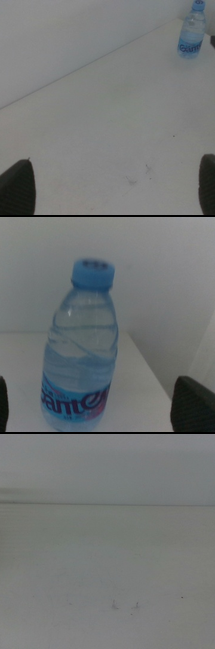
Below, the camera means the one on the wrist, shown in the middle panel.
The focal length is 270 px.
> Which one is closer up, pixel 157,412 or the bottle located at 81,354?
bottle located at 81,354
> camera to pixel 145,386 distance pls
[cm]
33.9
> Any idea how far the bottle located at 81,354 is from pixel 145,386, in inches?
6.4
